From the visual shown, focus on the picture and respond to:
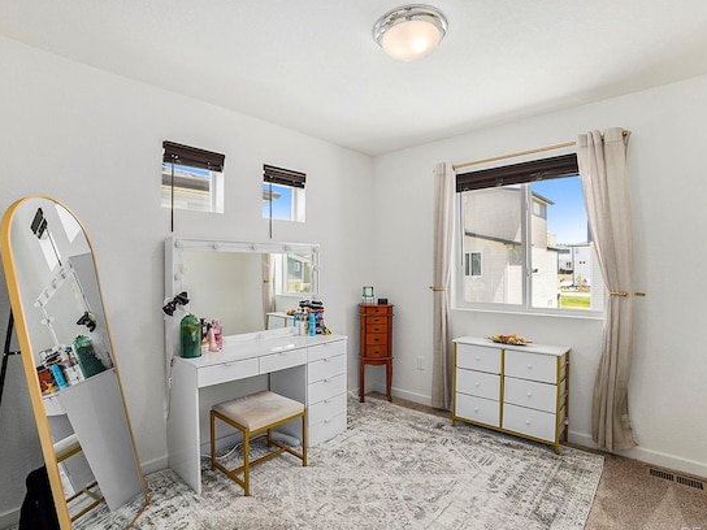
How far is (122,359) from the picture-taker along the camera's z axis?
8.24 feet

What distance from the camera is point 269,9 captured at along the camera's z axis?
1.92m

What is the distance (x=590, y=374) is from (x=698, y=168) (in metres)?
1.62

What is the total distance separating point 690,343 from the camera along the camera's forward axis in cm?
263

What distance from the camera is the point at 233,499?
7.62 ft

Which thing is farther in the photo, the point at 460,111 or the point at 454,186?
the point at 454,186

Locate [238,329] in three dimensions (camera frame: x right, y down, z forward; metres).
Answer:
(-0.90, 0.50, 3.04)

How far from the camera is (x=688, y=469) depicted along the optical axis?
8.63 ft

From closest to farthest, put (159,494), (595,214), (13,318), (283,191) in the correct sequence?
1. (13,318)
2. (159,494)
3. (595,214)
4. (283,191)

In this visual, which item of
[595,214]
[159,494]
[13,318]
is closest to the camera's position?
[13,318]

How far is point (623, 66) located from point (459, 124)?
49.3 inches

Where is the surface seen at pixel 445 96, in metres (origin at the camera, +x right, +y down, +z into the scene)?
(0.68, -1.25, 2.92)

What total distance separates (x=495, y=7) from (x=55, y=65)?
8.09ft

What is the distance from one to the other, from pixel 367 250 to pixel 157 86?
2.49m

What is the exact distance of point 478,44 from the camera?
2.24 meters

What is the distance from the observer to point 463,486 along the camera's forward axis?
2.47 meters

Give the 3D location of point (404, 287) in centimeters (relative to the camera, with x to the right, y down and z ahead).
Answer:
(54, 24, 416)

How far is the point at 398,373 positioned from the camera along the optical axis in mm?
4193

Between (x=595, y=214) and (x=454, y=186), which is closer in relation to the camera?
(x=595, y=214)

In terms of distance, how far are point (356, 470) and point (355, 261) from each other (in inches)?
84.2

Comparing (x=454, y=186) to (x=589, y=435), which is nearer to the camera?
(x=589, y=435)

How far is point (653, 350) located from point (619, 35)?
6.73 feet

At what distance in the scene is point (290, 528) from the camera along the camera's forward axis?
2.08m
